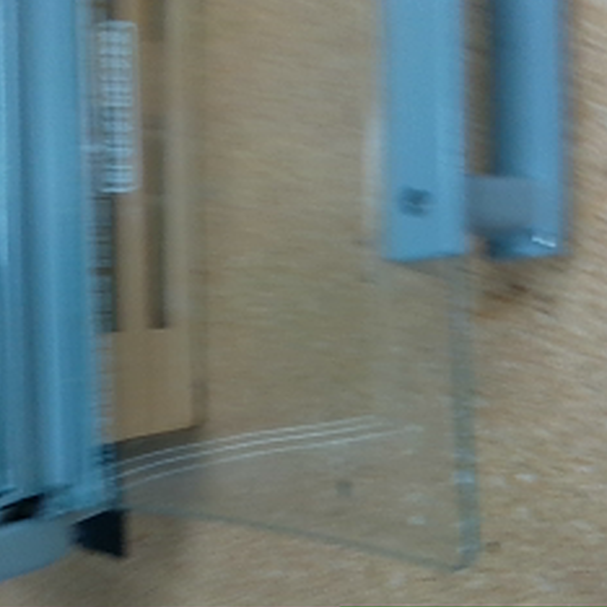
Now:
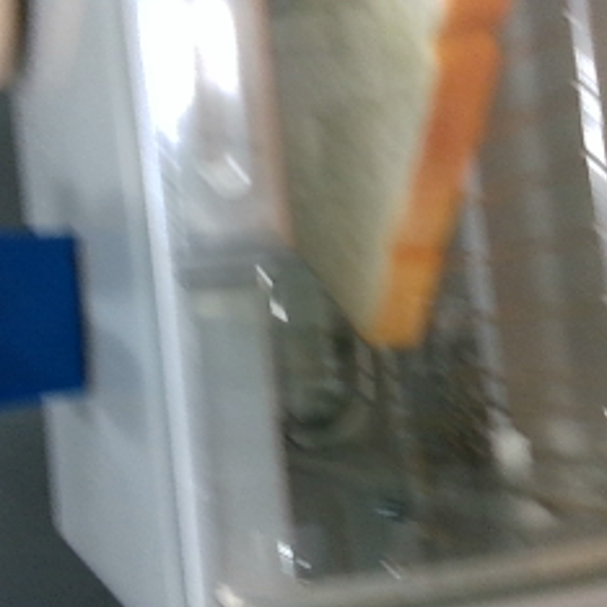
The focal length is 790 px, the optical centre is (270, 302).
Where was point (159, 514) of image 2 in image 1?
out of view
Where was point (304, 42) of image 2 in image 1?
out of view
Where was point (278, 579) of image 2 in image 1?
out of view
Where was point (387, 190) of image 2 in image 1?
out of view
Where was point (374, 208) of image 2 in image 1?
out of view
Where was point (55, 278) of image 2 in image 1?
out of view
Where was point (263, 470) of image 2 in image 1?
out of view
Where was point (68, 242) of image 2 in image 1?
out of view
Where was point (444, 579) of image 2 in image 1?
out of view
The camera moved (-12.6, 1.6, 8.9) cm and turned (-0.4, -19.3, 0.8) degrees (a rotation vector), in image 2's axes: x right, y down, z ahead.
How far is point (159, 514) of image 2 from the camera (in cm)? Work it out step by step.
In image 1: out of view, so can't triangulate
Depth by eye ~ 19.5 cm
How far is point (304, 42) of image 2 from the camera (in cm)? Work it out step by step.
In image 1: out of view, so can't triangulate
Depth by eye ~ 29.4 cm
